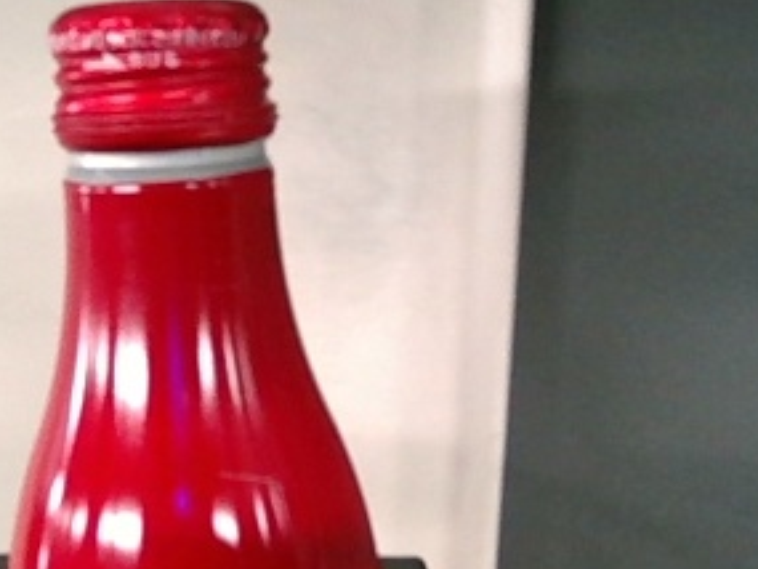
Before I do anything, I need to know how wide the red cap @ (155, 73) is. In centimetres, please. 1.6 centimetres
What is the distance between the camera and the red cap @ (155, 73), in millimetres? 112 millimetres
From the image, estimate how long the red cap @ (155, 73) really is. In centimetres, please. 2.4 centimetres
